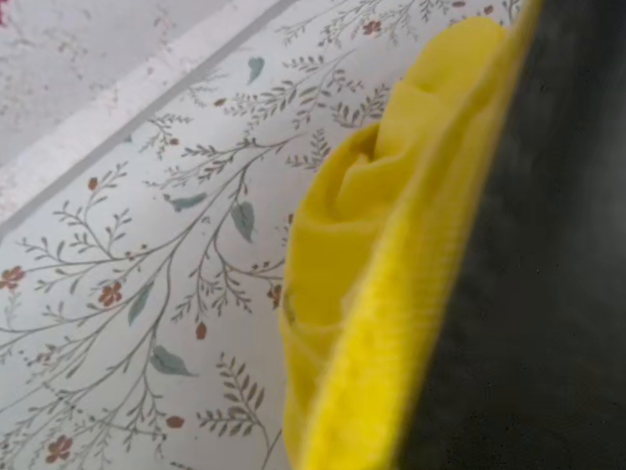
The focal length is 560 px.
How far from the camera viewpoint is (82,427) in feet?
0.98

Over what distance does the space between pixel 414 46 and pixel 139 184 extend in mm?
203

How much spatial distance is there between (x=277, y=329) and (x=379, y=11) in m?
0.25

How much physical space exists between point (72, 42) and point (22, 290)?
163 millimetres

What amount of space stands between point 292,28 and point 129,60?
12.0 cm

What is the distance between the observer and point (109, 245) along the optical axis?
0.37 m

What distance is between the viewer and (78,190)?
15.90 inches

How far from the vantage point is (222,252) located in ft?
1.12

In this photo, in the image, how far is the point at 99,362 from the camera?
0.32 meters

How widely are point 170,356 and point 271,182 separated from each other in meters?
0.12

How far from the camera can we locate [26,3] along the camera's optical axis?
0.39 meters

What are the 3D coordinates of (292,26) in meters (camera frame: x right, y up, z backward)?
(-0.012, 0.141, -0.446)

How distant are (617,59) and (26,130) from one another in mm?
436

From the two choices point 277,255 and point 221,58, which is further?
point 221,58

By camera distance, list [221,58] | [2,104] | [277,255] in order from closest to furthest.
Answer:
[277,255] < [2,104] < [221,58]

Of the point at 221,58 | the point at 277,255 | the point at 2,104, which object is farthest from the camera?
the point at 221,58

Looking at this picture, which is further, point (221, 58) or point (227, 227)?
point (221, 58)

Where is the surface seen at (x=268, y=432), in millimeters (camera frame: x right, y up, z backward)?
(-21, -91, -267)

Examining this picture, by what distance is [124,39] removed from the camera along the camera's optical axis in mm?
441

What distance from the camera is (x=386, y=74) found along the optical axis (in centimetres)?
39.1

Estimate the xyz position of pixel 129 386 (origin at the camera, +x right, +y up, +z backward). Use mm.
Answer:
(-96, -77, -304)

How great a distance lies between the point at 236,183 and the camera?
1.211 feet
